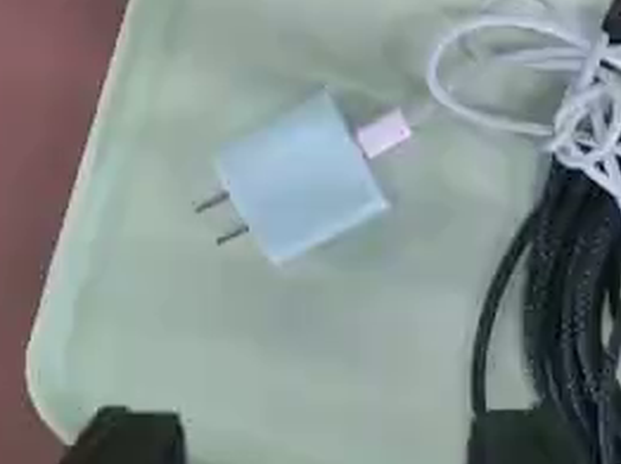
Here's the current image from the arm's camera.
Q: how wide would u say the small pale charger block located at <299, 183> is
A: 0.046 m
